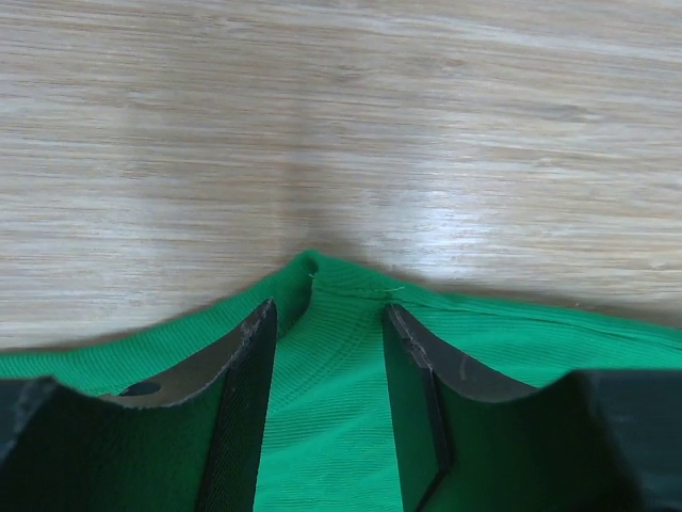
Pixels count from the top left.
[request] Sideways adjustment for the green cloth at pixel 327,459? Report lengths in metres.
[reply] left by 0.003 meters
